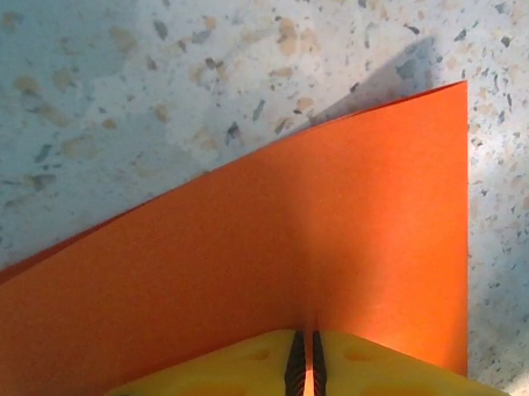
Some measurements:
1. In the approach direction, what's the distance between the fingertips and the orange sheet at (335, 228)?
0.005m.
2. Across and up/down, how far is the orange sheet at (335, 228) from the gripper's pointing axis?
Right: 0.005m and up: 0.026m.
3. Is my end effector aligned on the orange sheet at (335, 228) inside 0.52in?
no
